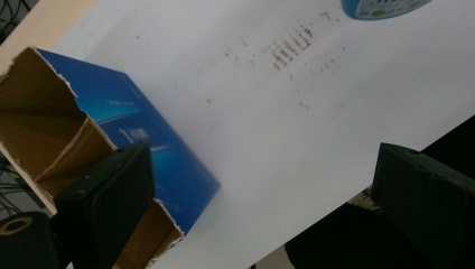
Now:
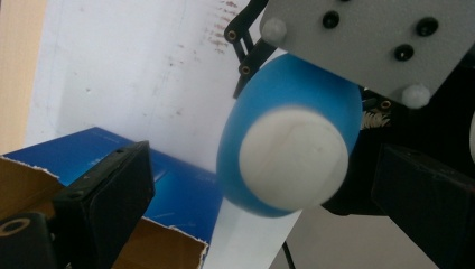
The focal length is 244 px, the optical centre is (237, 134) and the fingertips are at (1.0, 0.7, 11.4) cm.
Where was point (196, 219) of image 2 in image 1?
[182, 206]
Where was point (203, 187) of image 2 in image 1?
[197, 180]
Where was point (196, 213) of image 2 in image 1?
[184, 201]
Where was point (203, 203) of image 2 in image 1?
[192, 195]
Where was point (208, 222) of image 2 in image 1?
[192, 215]
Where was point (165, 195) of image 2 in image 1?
[162, 167]
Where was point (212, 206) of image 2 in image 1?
[199, 202]
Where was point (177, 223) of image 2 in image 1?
[165, 200]
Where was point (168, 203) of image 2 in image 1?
[163, 176]
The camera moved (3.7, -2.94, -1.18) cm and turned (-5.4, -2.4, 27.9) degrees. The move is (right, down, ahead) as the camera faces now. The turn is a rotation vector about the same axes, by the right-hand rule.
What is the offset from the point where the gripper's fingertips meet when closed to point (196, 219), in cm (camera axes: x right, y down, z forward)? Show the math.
Match in image 1: (182, 206)
Lens distortion: small
Corrected for the turn = (182, 206) rotated by (5.4, 2.4, -27.9) degrees = (227, 196)
Shift in x = 227 - 196 = 31 px
Pixels from centre = 227 - 237 = -10 px
Depth = (focal length * move right - pixels from centre * move ahead) / shift = (244 * 3.7 - (-10) * (-1.18)) / 31 = (902.8 - 11.8) / 31 = 891 / 31 = 28.7 cm
Right of the camera = (x - centre x) * depth / focal length = (196 - 237) * 28.7 / 244 = -4.8 cm
Down from the camera = (y - centre y) * depth / focal length = (219 - 134) * 28.7 / 244 = 10.0 cm
From the fingertips = (right, down, depth) - fingertips = (-4.8, 10.0, 28.7) - (1.0, 0.7, 11.4) = (-5.8, 9.3, 17.3) cm
Between the fingers? no
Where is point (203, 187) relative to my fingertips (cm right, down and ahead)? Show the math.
Match in image 1: (197, 180)
Lens distortion: small
Corrected for the turn = (197, 180) rotated by (5.4, 2.4, -27.9) degrees = (228, 168)
Shift in x = 228 - 203 = 25 px
Pixels from centre = 228 - 237 = -9 px
Depth = (focal length * move right - pixels from centre * move ahead) / shift = (244 * 3.7 - (-9) * (-1.18)) / 25 = (902.8 - 10.62) / 25 = 892.18 / 25 = 35.7 cm
Right of the camera = (x - centre x) * depth / focal length = (203 - 237) * 35.7 / 244 = -5.0 cm
Down from the camera = (y - centre y) * depth / focal length = (187 - 134) * 35.7 / 244 = 7.8 cm
From the fingertips = (right, down, depth) - fingertips = (-5.0, 7.8, 35.7) - (1.0, 0.7, 11.4) = (-6.0, 7.1, 24.3) cm
Between the fingers? no
